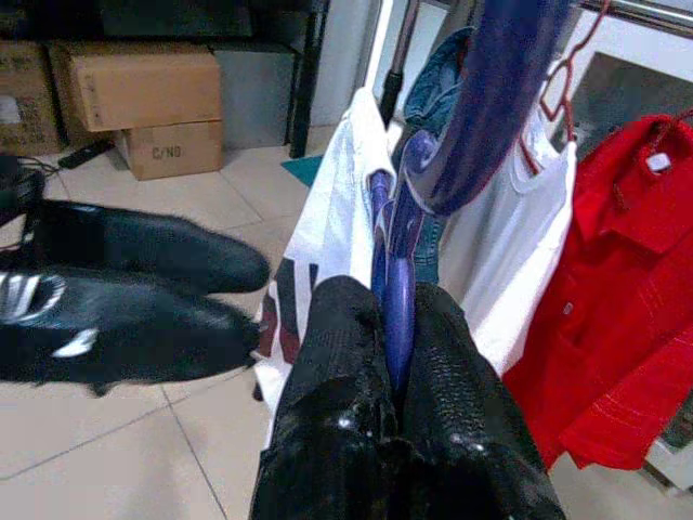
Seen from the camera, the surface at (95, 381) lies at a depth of 0.11 metres.
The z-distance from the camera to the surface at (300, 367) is 0.07 metres.
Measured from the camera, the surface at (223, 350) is 0.12 metres away.
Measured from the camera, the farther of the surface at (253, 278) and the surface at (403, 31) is the surface at (403, 31).
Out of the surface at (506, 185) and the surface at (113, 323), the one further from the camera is the surface at (506, 185).
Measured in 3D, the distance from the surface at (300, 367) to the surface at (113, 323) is 0.06 metres.
